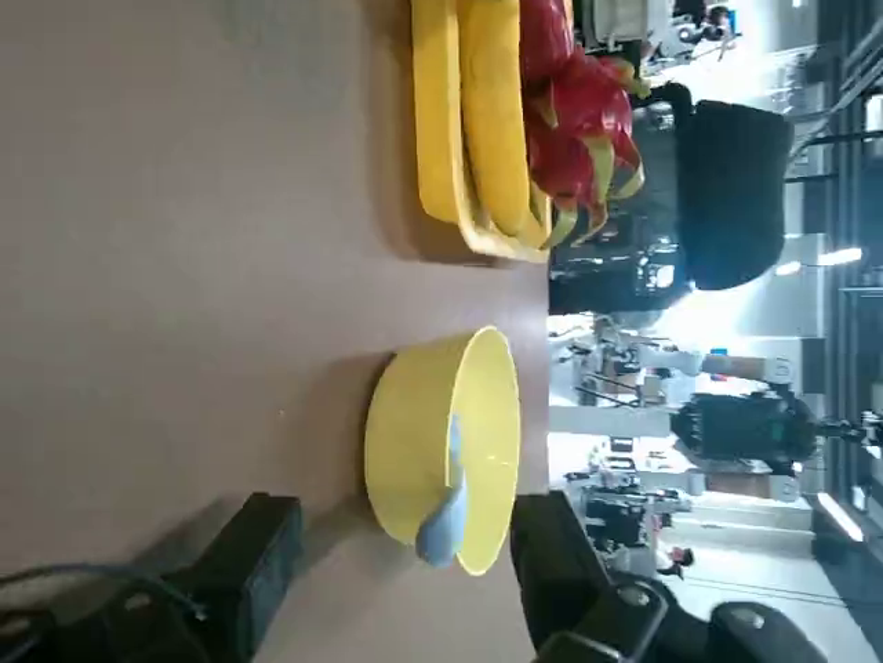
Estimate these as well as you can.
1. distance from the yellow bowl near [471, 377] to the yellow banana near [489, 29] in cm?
19 centimeters
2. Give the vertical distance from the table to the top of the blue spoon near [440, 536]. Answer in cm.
6 centimeters
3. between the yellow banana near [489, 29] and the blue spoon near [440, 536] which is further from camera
the yellow banana
